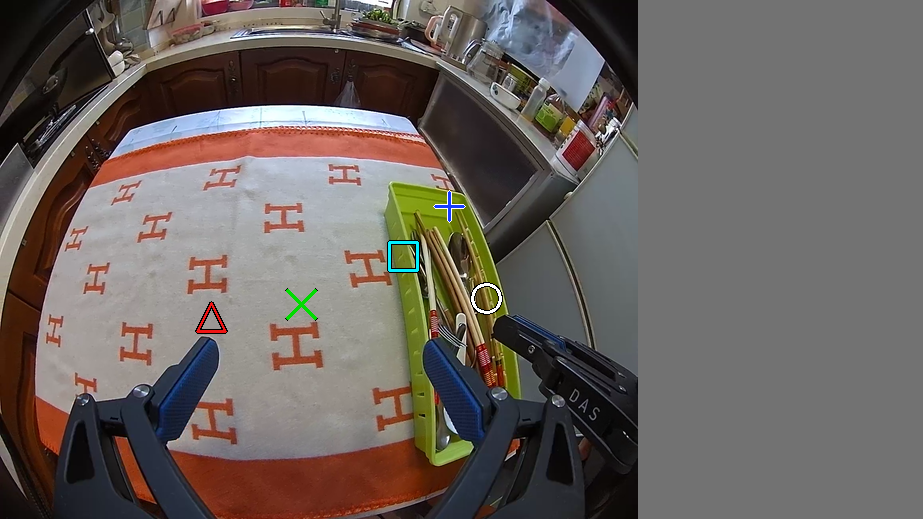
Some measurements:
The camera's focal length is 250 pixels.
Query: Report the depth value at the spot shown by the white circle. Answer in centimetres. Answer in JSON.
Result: {"answer_cm": 23.0}
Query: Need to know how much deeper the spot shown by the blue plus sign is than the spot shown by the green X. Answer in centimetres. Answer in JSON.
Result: {"answer_cm": 5.5}
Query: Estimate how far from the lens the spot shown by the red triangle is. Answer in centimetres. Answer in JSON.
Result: {"answer_cm": 22.5}
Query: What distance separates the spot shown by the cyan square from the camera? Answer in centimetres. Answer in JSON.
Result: {"answer_cm": 24.2}
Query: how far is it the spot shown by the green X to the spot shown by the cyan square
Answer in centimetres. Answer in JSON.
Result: {"answer_cm": 11.5}
